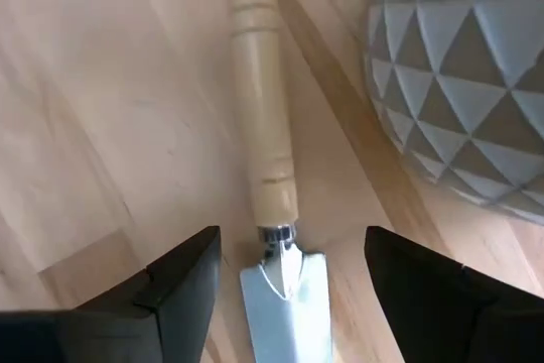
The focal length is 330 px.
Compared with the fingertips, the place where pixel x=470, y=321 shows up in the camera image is lower.
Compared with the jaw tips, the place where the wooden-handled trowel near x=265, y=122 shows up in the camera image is higher.
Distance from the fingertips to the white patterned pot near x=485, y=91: 7 cm.
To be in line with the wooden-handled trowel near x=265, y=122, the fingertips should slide 1 cm left.
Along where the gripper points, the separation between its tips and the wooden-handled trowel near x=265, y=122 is 2 cm.
